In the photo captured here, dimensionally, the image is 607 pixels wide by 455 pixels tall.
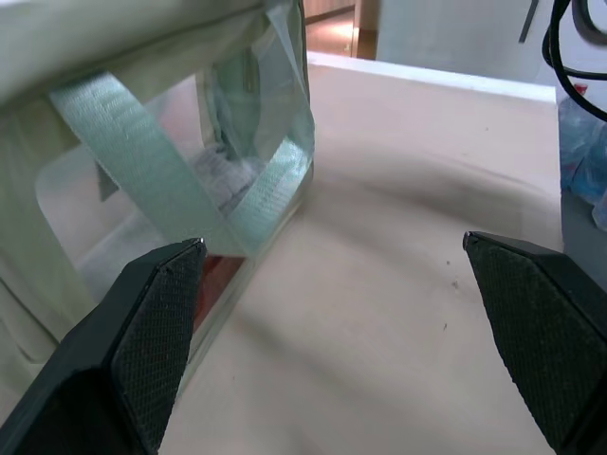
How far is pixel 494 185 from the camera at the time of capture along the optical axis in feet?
1.157

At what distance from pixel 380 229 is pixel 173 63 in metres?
0.191

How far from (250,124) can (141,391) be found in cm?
23.5

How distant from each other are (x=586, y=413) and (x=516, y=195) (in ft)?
1.046

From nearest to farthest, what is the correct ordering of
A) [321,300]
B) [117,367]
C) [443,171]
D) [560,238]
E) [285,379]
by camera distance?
[117,367]
[285,379]
[321,300]
[560,238]
[443,171]

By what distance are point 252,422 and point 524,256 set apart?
0.144 metres

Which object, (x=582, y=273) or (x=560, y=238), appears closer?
(x=582, y=273)

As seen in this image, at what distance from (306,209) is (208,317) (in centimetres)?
12.7

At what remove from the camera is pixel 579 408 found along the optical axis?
2.40 inches

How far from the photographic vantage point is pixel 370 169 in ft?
1.209

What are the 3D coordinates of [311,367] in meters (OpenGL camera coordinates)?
(0.003, -0.074, -0.195)

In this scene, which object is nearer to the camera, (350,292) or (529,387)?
(529,387)

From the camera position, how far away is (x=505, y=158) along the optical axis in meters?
0.397

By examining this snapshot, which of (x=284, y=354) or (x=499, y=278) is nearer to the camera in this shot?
(x=499, y=278)

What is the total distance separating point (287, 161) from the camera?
252 millimetres

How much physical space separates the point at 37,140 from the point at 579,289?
0.148 m

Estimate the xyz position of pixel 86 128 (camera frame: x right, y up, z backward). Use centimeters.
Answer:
(-7.1, 3.2, -12.0)

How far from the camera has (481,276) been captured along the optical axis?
0.096 meters

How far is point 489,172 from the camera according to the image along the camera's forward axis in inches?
14.67

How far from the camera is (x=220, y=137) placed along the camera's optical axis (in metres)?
0.294

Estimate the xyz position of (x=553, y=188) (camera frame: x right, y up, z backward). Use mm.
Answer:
(235, 37, -351)

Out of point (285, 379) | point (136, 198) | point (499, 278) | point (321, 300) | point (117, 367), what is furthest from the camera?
point (321, 300)

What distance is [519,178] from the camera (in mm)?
364
